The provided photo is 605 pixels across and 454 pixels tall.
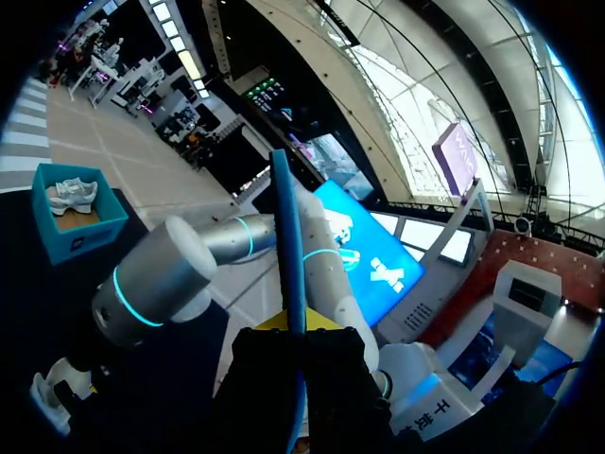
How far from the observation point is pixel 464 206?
1.660 meters

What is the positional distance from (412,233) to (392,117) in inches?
150.39

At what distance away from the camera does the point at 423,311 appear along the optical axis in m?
2.154

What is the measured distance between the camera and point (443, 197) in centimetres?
416.1

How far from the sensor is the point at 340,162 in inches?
257.00

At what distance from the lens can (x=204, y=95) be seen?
5493mm

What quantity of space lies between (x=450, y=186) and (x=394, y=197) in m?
4.494

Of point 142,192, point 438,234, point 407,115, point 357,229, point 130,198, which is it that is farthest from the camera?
point 407,115

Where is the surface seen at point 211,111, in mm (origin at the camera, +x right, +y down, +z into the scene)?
(-3279, -4419, 5837)

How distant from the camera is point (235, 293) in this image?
2888 millimetres

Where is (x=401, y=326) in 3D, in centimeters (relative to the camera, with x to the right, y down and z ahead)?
(137.7, 130.2, 227.0)

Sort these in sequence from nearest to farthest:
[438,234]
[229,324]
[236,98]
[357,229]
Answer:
[229,324] → [357,229] → [438,234] → [236,98]

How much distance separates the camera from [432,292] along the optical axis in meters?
2.232

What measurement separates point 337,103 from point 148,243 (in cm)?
667.3

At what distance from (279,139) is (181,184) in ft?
13.112

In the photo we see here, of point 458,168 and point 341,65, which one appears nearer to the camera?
point 458,168

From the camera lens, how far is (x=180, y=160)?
528.5cm

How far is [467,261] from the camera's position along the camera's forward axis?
2.014 meters

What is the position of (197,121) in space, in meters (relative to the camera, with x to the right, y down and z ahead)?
(-3.721, -3.955, 5.694)

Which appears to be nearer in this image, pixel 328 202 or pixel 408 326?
pixel 328 202

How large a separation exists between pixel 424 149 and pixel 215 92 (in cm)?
737.4

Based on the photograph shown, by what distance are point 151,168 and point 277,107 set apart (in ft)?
16.188

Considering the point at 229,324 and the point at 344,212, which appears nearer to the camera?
the point at 229,324
